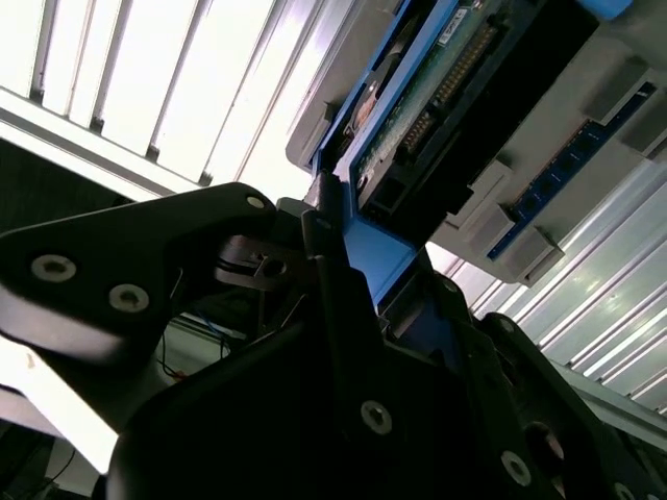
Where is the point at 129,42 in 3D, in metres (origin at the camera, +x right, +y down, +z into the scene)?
(-0.125, -0.127, 0.251)

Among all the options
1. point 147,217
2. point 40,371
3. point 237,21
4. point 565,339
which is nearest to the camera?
point 40,371

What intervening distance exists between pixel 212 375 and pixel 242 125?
0.780 ft

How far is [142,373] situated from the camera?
0.069 meters

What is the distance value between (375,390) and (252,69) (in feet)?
0.786

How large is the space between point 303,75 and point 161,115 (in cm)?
10.0

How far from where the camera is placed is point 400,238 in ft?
0.395

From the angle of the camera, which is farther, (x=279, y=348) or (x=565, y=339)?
(x=565, y=339)

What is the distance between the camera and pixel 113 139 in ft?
0.932

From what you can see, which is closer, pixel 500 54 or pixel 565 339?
pixel 500 54

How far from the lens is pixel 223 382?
0.065m

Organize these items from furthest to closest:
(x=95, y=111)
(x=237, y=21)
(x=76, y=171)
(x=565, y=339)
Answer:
(x=565, y=339)
(x=76, y=171)
(x=95, y=111)
(x=237, y=21)

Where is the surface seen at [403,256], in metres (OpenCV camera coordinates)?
(0.021, 0.003, 0.121)

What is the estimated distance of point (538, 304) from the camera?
0.343 m

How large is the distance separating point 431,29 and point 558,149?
0.183 m

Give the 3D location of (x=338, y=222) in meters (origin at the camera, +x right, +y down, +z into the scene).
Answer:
(0.002, -0.007, 0.121)

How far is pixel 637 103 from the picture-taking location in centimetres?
23.1

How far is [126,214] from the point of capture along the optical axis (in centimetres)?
8.4

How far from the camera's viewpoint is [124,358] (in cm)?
6.5

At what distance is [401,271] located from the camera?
0.411ft

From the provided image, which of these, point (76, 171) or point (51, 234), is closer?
point (51, 234)

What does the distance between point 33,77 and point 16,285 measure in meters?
0.277

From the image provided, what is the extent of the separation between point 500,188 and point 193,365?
1.301m
